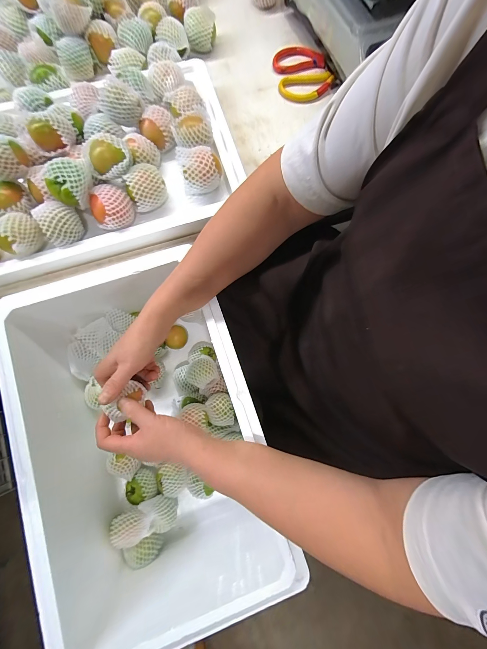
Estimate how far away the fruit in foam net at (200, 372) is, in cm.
48.1
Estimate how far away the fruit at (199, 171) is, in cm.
40.9
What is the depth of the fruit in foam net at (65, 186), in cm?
36.7
